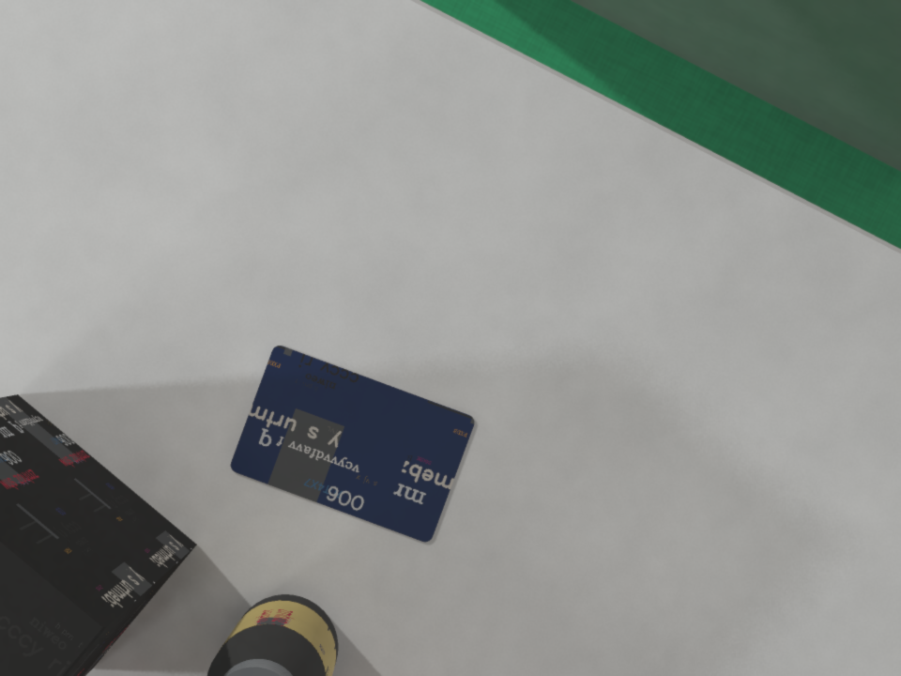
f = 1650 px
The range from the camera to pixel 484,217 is 0.66 m.
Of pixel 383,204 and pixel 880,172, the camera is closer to pixel 383,204.
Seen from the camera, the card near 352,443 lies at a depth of 0.66 m.
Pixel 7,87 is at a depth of 0.66 m.
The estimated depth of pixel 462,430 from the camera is 0.66 m.
